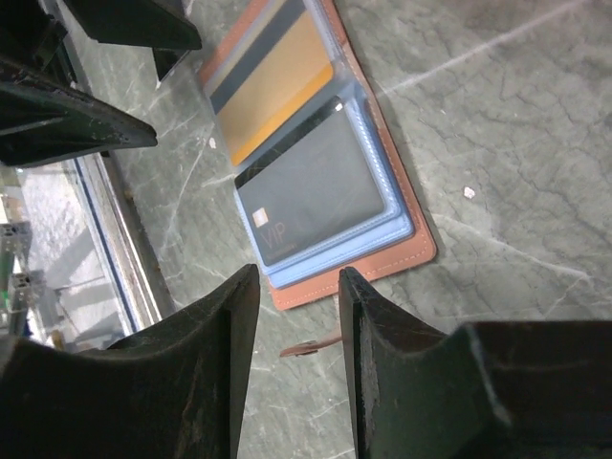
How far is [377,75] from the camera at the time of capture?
0.162 m

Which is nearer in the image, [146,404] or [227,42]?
[146,404]

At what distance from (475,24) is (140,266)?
0.335 metres

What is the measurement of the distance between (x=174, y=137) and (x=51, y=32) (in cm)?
9.4

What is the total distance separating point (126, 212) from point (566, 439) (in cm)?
40.4

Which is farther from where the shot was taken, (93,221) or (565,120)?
(93,221)

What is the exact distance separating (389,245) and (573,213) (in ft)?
0.218

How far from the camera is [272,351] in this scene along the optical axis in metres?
0.234

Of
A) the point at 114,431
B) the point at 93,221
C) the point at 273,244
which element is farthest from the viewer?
the point at 93,221

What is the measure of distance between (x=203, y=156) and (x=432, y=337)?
0.731ft

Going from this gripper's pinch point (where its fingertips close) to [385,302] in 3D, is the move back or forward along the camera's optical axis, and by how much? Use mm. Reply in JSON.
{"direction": "back", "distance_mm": 49}

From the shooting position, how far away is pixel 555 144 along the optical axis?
0.121 m

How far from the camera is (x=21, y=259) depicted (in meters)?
0.783

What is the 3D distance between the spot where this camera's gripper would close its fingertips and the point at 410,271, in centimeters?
4.7

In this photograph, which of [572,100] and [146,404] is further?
[572,100]

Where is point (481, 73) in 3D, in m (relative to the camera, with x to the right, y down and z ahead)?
(0.060, -0.055, 0.133)

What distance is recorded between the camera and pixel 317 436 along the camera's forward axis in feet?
0.703

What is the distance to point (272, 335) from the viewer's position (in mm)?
232

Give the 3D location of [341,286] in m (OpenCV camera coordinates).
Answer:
(0.009, 0.020, 0.124)

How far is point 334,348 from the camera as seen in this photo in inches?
7.78

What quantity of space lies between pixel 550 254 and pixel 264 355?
0.574ft

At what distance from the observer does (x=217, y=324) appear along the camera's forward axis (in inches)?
3.53

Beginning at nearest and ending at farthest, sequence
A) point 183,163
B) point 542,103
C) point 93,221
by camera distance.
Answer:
point 542,103
point 183,163
point 93,221

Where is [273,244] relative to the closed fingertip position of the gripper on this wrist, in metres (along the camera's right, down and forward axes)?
(-0.018, -0.008, 0.051)

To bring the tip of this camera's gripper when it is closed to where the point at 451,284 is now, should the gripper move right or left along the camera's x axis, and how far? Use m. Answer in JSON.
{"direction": "right", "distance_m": 0.059}

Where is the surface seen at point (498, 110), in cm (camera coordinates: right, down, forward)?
(6.5, -4.1, 13.1)

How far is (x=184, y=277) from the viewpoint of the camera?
0.984ft
